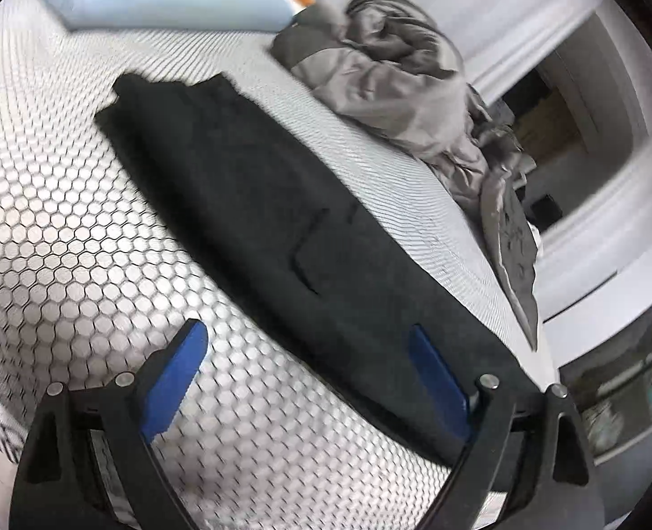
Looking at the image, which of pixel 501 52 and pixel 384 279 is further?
pixel 501 52

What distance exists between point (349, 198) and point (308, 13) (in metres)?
0.651

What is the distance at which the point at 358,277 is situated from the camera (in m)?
0.232

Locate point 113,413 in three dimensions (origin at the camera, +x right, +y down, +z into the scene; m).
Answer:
(-0.055, 0.041, 0.048)

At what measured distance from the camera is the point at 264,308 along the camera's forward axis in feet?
0.523

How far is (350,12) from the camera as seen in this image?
1.649 feet

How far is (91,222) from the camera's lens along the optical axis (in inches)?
4.14

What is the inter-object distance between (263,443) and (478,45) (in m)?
1.924

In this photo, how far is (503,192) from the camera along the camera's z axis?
0.718 m

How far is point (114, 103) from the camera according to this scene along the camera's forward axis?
0.463 feet

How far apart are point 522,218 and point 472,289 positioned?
0.819 meters

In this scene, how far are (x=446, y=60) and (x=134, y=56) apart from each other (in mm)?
516

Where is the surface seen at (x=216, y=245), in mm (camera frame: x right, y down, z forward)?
(-64, -11, 152)

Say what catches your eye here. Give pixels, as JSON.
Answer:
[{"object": "mattress", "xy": [67, 243]}]

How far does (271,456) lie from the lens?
11.6 cm

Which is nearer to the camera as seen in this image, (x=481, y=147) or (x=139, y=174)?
(x=139, y=174)

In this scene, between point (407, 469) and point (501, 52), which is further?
point (501, 52)

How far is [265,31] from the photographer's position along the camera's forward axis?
49.2 cm
